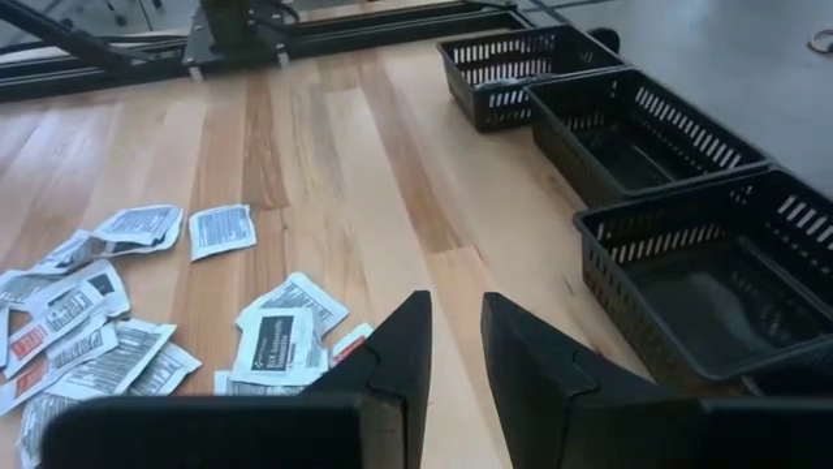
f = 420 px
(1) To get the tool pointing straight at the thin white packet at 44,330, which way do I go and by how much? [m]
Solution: 0.248 left; 0.094 down
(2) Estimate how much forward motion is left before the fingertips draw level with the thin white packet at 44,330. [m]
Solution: 0.131
